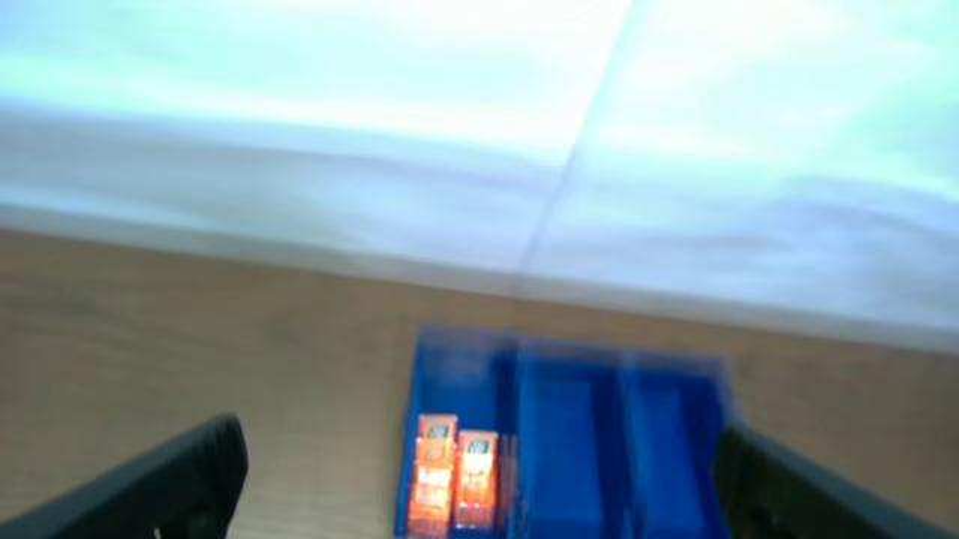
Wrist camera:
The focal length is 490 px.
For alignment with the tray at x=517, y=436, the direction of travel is right.
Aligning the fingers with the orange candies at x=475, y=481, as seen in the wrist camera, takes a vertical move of 28.1 centimeters down.
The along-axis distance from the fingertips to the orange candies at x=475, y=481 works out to 22.6 centimeters.
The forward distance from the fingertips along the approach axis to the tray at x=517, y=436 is 22.4 centimeters.
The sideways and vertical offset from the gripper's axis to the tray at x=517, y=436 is 2.5 centimeters right and 22.3 centimeters down.
